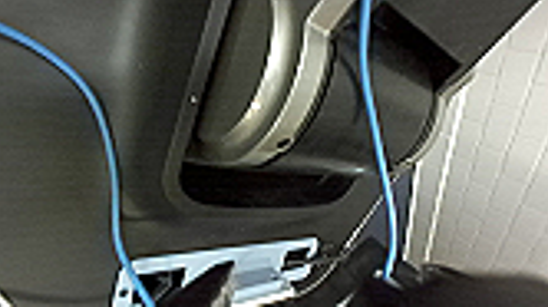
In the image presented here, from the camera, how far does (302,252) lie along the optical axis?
334 millimetres

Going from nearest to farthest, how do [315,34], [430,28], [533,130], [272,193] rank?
[315,34] < [430,28] < [272,193] < [533,130]

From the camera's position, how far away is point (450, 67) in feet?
0.692

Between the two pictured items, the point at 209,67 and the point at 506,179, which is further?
the point at 506,179

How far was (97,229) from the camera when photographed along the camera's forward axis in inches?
7.40

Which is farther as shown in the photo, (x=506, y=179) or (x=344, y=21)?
(x=506, y=179)

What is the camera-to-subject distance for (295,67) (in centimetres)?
13.7

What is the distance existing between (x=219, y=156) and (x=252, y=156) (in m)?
0.022

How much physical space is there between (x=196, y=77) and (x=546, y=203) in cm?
122.2

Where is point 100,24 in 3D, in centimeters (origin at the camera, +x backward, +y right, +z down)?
(-15.8, -9.3, -6.9)

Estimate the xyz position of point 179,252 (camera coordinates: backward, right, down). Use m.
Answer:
(-0.233, -0.075, 0.079)

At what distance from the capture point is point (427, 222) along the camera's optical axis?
1.321 meters

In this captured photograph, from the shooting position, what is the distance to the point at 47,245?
173 millimetres

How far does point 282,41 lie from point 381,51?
71 mm

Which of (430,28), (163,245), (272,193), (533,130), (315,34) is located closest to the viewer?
(315,34)

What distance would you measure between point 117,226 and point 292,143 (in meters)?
0.124

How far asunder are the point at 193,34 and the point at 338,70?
0.083m

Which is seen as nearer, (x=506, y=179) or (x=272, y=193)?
(x=272, y=193)

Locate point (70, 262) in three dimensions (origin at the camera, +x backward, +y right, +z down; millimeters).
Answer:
(-184, -129, 69)

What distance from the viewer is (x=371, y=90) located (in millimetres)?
170

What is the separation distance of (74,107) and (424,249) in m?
1.563

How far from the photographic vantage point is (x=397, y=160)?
225 mm

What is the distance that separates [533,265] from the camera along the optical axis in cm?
106.6
